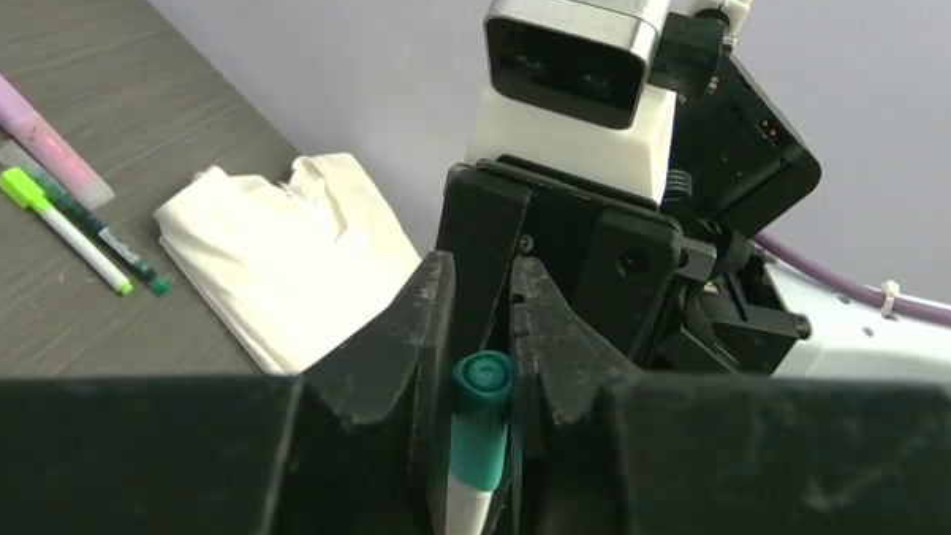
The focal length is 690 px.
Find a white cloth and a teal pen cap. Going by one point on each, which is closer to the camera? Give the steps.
White cloth: pixel (295, 255), depth ≈ 54.6 cm
Teal pen cap: pixel (481, 374), depth ≈ 12.2 cm
Depths: 12.2 < 54.6
Answer: teal pen cap
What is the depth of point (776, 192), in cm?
26.0
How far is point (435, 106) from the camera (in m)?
0.68
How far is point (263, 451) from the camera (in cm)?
3.7
